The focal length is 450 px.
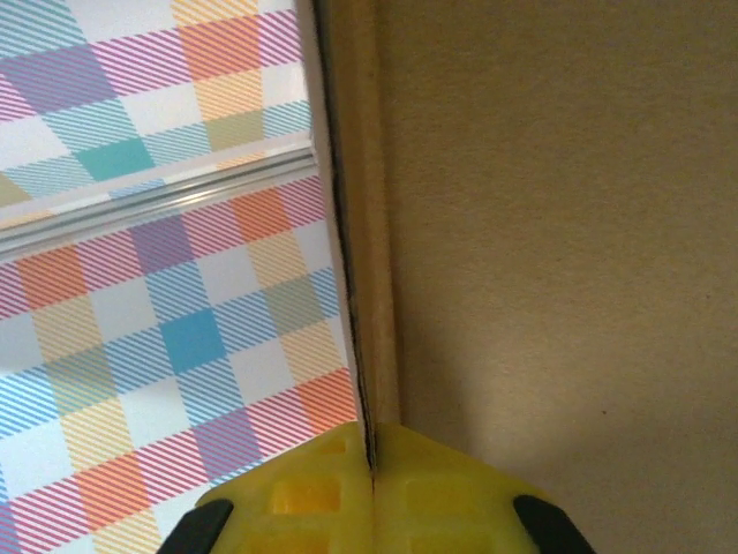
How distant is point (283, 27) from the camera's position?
526 mm

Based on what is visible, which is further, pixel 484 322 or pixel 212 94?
pixel 212 94

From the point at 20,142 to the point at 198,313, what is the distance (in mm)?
339

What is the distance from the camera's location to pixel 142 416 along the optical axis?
0.71 metres

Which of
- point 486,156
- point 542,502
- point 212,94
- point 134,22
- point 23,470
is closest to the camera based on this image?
point 542,502

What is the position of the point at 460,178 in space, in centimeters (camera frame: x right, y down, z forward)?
(2.1, -2.1, 9.7)

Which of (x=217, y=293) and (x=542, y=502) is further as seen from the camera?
(x=217, y=293)

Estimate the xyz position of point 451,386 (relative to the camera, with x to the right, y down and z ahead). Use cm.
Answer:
(2.4, 2.9, 12.2)

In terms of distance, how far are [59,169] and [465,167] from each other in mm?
699

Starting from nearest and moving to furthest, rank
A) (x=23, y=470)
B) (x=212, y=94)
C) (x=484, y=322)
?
1. (x=484, y=322)
2. (x=212, y=94)
3. (x=23, y=470)

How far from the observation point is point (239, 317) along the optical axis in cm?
76.7

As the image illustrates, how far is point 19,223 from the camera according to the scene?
70.5 centimetres

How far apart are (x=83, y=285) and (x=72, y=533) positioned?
37.1 cm

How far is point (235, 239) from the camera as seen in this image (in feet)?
2.62

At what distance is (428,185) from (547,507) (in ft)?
0.20

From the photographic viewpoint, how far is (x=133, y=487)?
2.235 feet

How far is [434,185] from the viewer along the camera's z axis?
0.10 metres

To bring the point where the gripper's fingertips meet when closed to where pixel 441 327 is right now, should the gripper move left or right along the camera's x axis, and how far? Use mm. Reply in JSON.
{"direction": "right", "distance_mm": 18}

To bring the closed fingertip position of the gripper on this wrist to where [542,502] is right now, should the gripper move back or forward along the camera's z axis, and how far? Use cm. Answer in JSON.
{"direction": "back", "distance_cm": 3.0}

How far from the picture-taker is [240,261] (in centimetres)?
79.0

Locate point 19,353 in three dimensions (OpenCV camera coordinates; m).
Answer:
(-0.535, 0.117, 0.696)

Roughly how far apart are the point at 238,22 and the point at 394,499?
0.55 meters

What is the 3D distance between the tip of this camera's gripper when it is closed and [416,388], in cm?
3.0

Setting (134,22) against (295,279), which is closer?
(134,22)

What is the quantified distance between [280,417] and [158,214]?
40.5 cm

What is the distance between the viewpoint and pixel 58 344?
70.9cm

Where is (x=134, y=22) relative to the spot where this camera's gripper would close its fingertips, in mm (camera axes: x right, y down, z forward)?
(-231, -291, 356)
